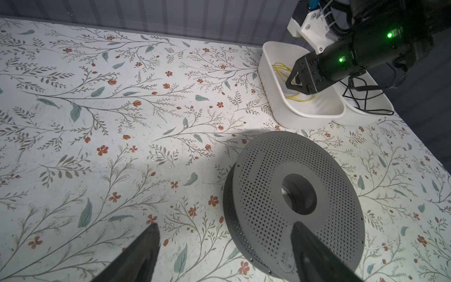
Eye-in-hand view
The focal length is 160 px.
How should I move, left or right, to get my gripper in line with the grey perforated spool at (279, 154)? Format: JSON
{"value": "right"}

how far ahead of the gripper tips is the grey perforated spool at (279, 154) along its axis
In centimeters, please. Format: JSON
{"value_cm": 15.3}

